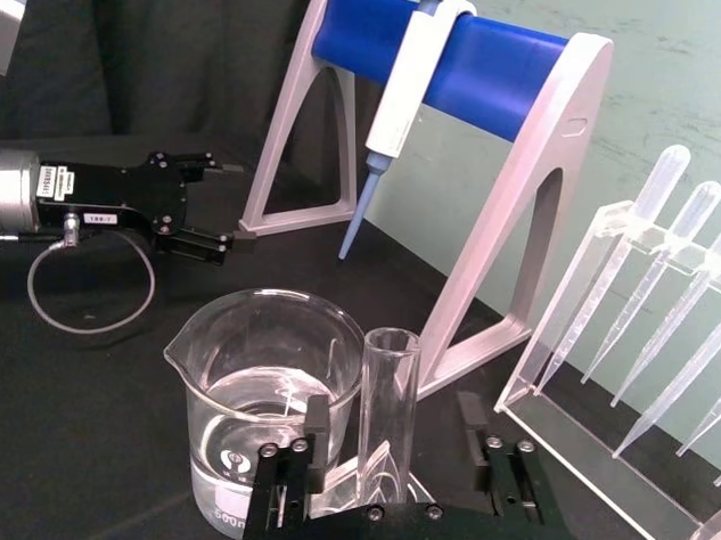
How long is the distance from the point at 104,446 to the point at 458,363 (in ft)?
0.92

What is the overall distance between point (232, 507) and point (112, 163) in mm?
549

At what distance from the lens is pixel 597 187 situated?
65.9 cm

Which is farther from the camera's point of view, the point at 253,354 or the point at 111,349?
the point at 111,349

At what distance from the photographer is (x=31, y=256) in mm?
428

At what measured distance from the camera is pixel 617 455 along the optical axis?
0.35m

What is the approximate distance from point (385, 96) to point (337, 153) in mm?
599

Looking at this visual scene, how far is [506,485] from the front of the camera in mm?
124

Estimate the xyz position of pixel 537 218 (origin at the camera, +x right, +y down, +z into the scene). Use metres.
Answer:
(0.144, -0.042, 0.364)

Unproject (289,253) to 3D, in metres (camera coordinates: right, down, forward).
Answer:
(-0.082, -0.019, 0.525)

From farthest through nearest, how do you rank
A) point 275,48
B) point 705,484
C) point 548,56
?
point 275,48, point 705,484, point 548,56

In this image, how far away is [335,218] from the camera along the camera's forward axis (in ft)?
2.01

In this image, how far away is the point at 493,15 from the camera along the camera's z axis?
70.8cm

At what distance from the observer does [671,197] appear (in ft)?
1.94

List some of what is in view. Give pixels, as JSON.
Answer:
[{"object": "tube", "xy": [390, 395]}]

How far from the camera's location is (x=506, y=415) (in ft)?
1.21

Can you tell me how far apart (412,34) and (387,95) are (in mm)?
44

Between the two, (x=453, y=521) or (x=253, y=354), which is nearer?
(x=453, y=521)
